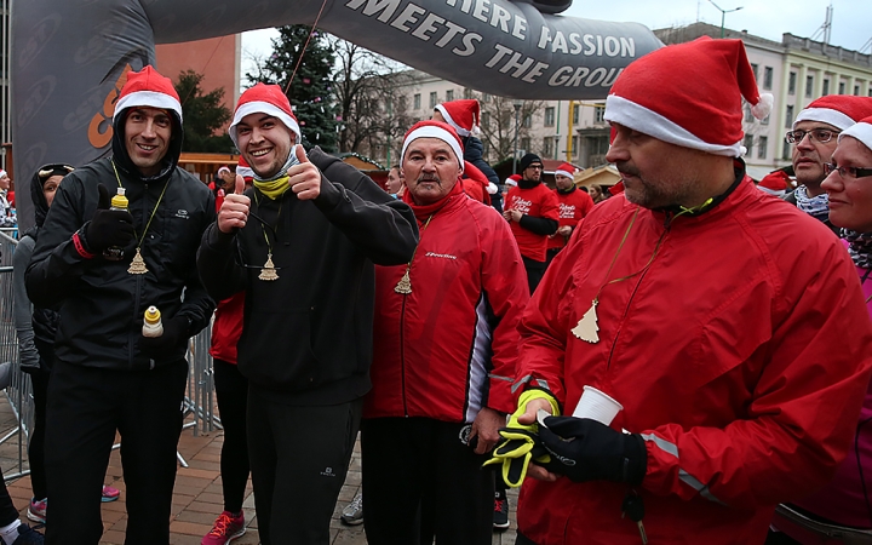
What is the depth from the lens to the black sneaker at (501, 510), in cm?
383.2
